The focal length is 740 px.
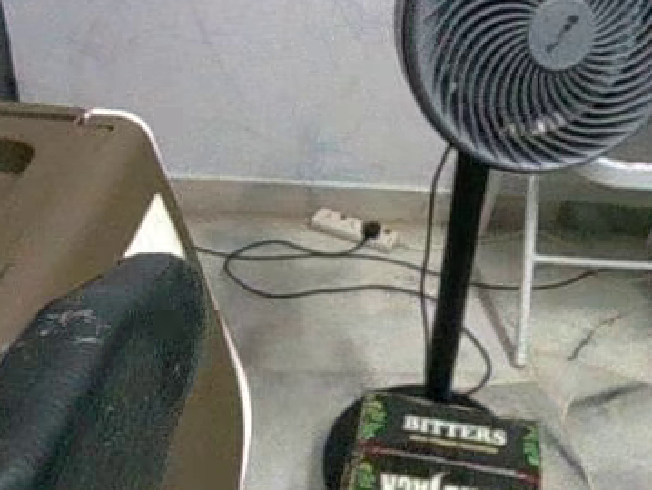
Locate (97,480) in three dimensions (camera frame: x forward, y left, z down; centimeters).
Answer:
(6.9, 2.1, 2.1)

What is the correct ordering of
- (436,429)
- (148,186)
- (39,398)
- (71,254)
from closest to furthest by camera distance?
(39,398) → (71,254) → (148,186) → (436,429)

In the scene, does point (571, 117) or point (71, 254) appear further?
point (571, 117)

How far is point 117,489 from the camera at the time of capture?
2.93 inches

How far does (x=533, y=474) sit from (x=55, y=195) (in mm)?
727

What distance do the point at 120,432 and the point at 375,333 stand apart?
3.906 ft

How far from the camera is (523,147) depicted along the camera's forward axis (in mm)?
648

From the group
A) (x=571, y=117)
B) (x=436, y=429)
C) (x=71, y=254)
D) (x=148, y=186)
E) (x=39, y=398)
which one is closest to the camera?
(x=39, y=398)

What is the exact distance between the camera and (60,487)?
2.49 inches

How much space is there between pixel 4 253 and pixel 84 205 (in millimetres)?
37

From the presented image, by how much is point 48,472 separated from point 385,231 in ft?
4.729

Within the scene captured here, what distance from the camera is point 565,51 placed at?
610 mm

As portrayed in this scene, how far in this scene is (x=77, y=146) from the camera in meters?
0.317

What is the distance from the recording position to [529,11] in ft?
1.967

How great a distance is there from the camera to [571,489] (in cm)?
101.1

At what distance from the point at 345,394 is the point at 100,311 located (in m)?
1.084

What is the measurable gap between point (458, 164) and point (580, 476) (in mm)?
523

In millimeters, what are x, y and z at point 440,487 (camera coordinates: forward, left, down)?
(844, -133, 279)

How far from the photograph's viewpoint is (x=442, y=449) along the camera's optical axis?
0.879m

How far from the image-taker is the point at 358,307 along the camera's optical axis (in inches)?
51.29

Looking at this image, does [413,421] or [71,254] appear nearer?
[71,254]

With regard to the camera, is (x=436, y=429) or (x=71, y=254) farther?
(x=436, y=429)

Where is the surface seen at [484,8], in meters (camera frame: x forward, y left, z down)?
(0.598, -0.130, -0.194)
